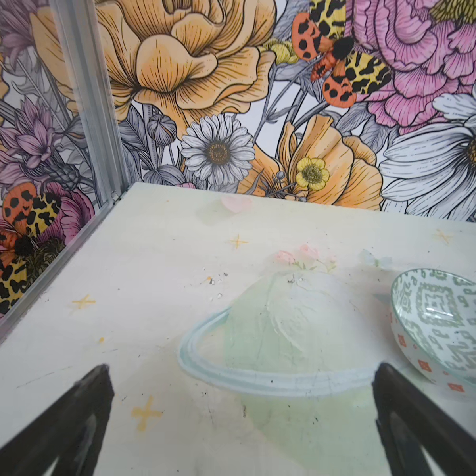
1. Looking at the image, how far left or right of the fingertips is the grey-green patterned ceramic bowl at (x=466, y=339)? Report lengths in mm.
225 millimeters right
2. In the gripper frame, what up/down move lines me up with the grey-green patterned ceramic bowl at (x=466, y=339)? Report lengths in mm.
125 millimeters down
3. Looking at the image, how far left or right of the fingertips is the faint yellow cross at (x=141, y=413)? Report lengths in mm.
80 millimeters left
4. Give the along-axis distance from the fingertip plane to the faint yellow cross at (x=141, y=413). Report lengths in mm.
Roughly 69 millimeters
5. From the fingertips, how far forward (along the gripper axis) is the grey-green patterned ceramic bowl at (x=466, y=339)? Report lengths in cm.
Roughly 12.8 centimeters
